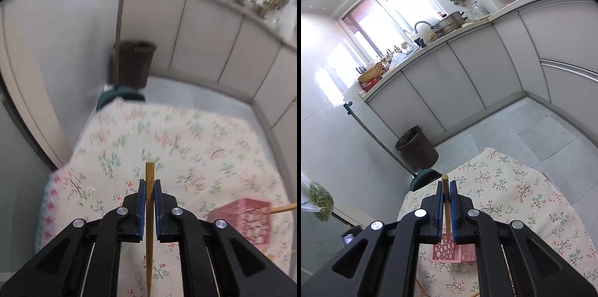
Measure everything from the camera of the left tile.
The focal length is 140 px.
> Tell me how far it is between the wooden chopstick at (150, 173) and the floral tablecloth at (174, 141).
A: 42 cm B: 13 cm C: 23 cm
C
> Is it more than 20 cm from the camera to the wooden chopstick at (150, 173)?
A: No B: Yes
A
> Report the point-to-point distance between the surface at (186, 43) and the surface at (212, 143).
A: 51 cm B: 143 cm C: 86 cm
C
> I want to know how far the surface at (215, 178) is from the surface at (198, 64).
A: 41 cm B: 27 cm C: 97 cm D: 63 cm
C
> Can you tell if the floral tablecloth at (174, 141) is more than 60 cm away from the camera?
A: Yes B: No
B
